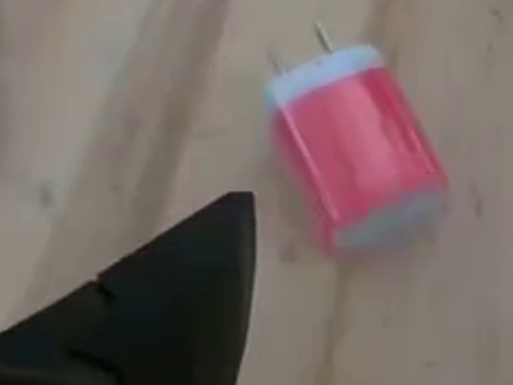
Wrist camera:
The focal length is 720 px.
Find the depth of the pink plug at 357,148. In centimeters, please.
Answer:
13.9
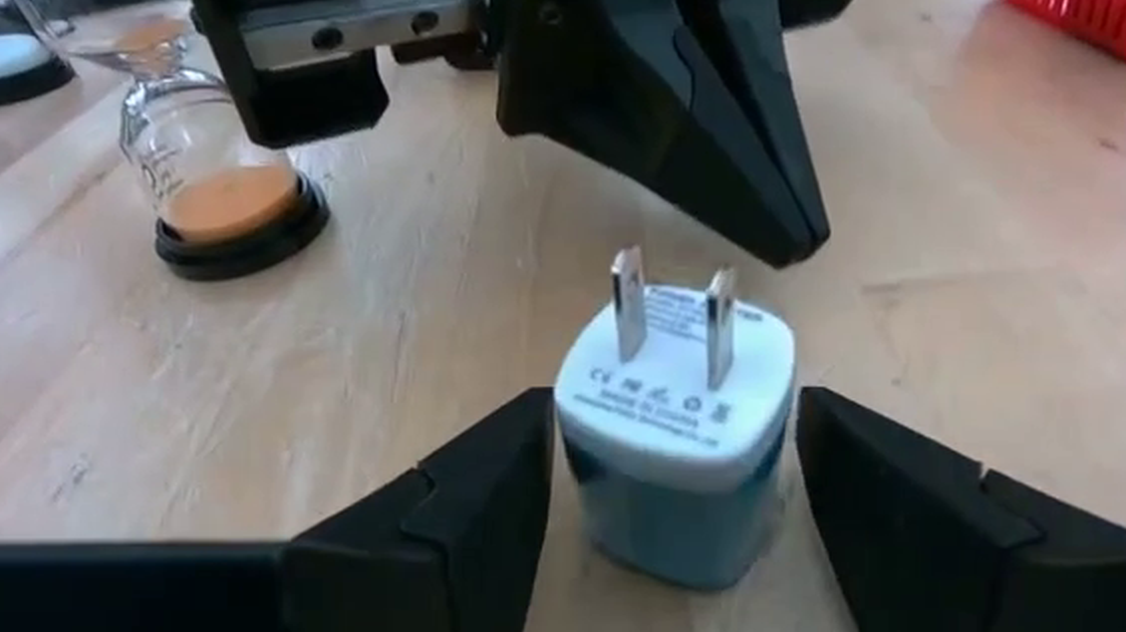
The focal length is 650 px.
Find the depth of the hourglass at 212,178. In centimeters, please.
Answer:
17.2
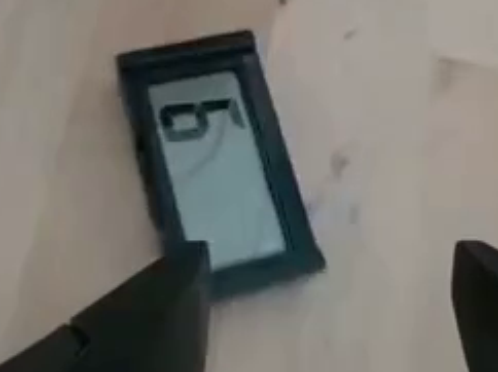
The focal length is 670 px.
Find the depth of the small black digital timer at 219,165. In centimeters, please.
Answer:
15.9
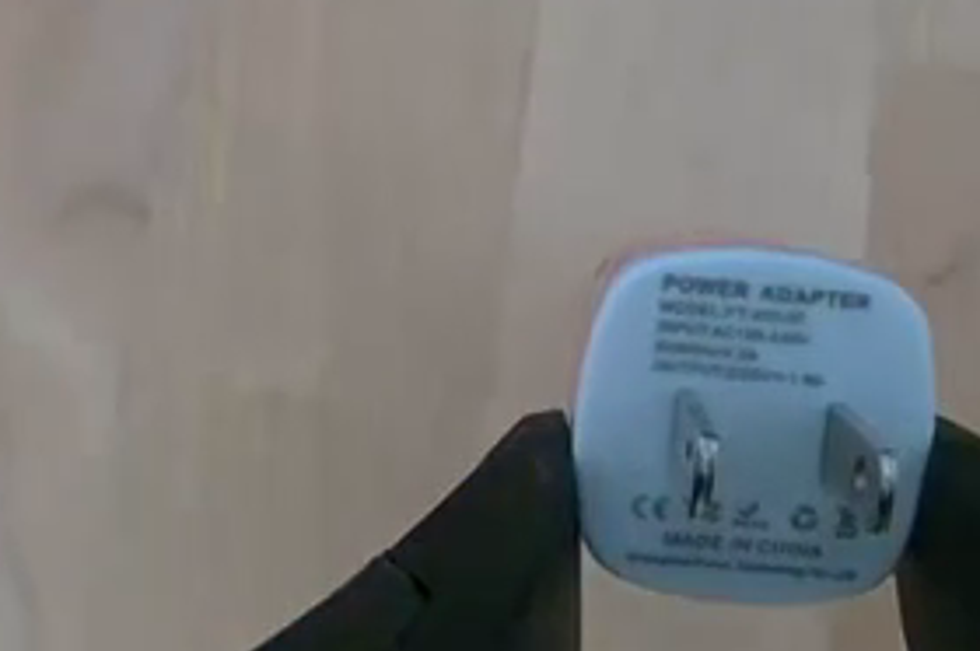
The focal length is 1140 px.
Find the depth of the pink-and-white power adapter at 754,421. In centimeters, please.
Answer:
9.6
